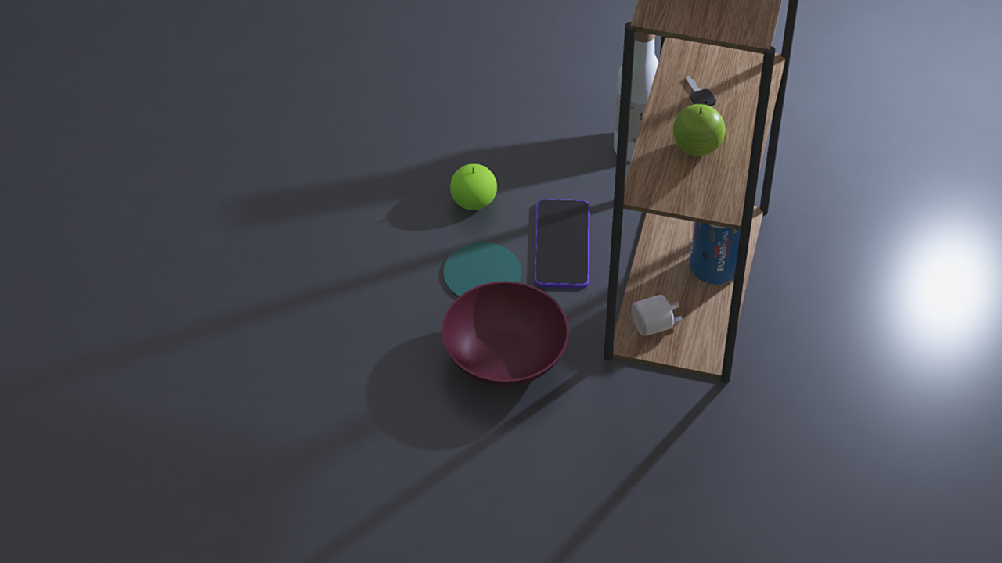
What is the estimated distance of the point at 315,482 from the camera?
9.013ft

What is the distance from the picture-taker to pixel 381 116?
10.279ft

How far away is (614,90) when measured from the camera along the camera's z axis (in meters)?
3.17

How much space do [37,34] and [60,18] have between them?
45 millimetres

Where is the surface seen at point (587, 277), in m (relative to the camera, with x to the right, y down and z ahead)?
(0.113, -0.006, 2.942)

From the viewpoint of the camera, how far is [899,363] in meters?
2.87

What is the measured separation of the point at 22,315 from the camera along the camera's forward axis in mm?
2909

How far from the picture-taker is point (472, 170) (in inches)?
117.82

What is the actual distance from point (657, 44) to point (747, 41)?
82.8 cm

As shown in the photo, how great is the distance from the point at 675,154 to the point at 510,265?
35.9 centimetres

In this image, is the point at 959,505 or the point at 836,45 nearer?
the point at 959,505

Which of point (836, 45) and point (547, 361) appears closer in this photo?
point (547, 361)

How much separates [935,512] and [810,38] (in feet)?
2.66

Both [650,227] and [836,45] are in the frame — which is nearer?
[650,227]

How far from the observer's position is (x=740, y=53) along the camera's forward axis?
279.6 cm

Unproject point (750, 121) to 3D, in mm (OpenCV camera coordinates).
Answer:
(300, -193, 2723)

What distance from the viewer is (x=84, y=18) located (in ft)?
10.67
